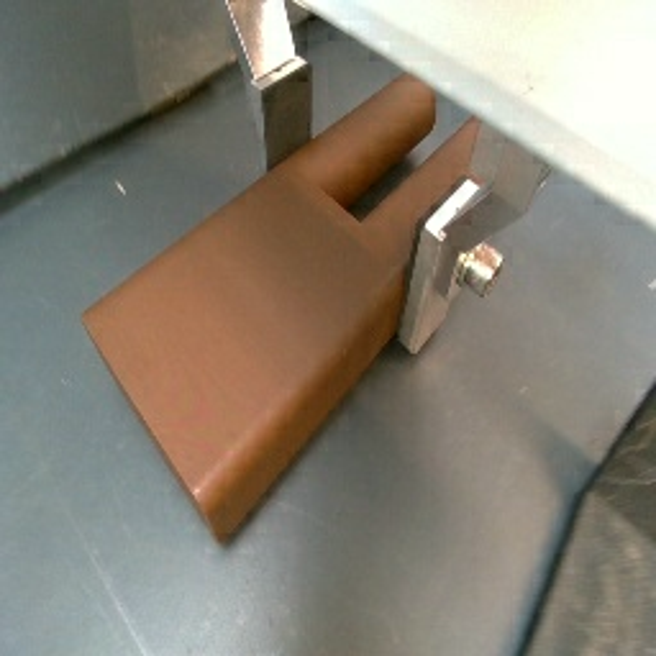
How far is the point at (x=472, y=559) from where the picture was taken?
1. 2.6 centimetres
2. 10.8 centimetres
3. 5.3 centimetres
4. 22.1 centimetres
2
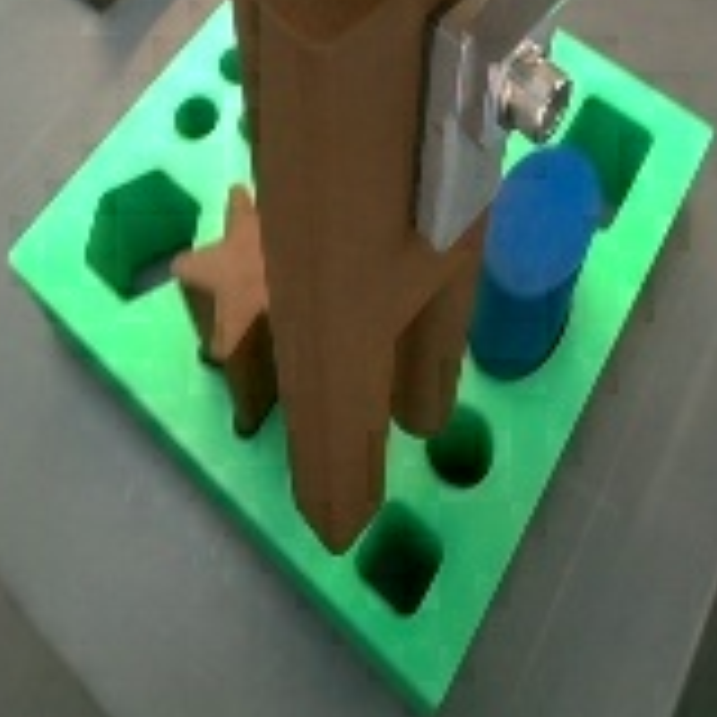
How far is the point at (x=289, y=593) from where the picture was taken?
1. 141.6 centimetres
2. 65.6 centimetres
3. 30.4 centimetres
3
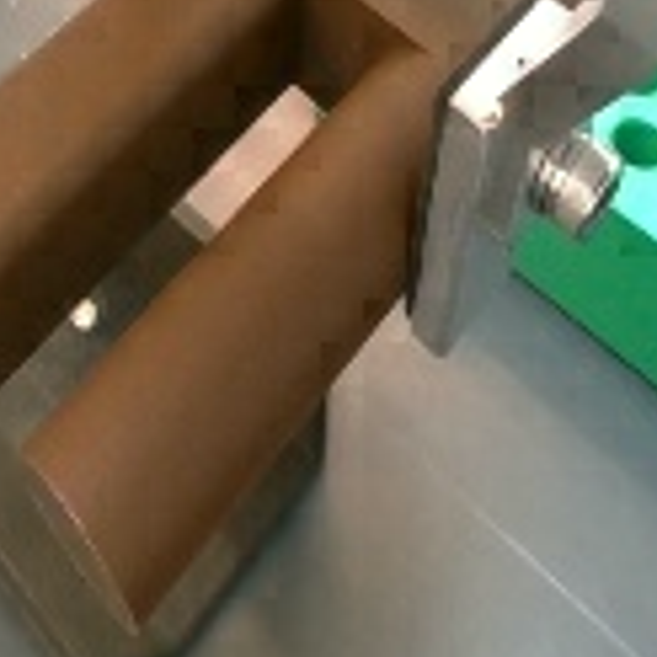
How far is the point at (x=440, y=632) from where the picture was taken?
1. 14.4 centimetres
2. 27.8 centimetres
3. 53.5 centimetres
2
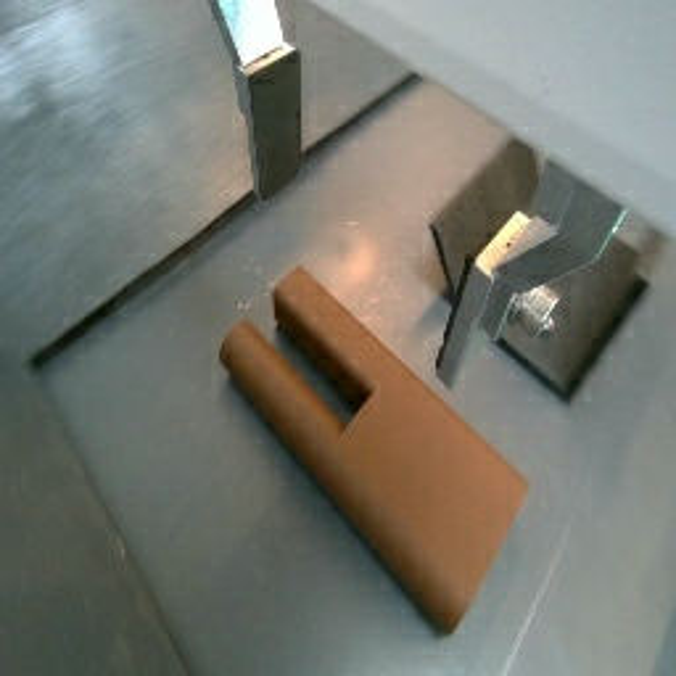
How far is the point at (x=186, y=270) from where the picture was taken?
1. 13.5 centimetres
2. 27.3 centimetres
2
